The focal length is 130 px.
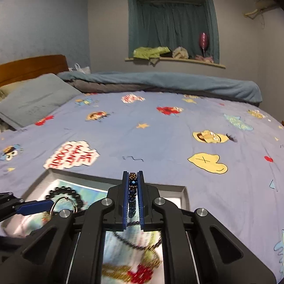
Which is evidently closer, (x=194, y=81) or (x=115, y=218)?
(x=115, y=218)

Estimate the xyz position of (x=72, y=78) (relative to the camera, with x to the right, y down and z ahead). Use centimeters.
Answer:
(-66.1, -61.5, 106.4)

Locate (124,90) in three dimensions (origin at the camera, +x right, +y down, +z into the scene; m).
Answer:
(-0.132, -0.406, 0.991)

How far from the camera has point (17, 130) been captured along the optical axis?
0.47 m

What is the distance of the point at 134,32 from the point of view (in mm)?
1648

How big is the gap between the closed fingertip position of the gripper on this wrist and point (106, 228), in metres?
0.07

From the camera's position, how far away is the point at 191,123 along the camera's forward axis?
1.616ft

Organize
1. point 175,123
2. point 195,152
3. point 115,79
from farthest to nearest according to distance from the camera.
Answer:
1. point 115,79
2. point 175,123
3. point 195,152

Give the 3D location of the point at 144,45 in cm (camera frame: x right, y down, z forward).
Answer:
(8.7, -176.4, 199.9)

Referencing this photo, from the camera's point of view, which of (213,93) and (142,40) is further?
(142,40)

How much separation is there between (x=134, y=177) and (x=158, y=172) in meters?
0.17

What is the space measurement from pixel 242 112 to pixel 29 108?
1.25 m

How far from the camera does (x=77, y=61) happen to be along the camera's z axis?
1.62 meters

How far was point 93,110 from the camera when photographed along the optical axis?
66.8 centimetres

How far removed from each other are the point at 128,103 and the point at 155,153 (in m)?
0.48

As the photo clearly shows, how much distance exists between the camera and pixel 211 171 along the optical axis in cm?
26.5

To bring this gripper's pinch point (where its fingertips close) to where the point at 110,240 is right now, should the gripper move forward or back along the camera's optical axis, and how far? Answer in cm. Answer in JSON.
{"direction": "forward", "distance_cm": 2.8}

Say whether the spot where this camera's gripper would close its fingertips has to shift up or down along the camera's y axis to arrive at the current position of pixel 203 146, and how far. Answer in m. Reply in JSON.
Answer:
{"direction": "up", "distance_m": 0.026}

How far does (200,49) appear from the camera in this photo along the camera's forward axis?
196.3 centimetres

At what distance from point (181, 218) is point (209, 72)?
2.28 meters

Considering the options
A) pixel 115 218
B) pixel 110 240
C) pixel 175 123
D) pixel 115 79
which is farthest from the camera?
pixel 115 79

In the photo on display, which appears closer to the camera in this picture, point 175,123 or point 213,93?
point 175,123

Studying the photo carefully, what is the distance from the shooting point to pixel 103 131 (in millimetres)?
463

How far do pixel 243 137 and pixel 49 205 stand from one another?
1.854ft

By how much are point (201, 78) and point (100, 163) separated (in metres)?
0.98

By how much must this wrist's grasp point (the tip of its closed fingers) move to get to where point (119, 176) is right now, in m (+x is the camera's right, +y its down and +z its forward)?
(-0.038, 0.035, 0.146)

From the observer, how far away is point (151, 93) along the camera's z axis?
3.111ft
